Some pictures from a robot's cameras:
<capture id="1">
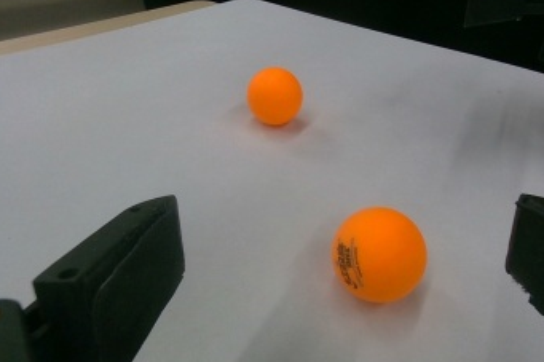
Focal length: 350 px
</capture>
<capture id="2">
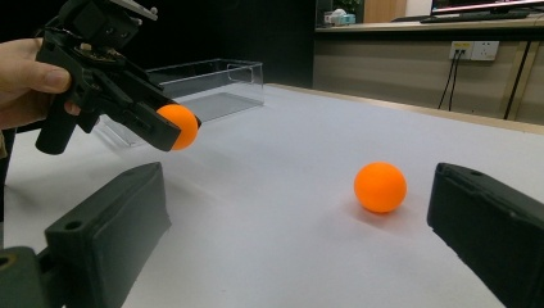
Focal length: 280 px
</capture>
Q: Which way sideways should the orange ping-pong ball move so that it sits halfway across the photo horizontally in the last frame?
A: left
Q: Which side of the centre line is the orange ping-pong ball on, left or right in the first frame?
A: right
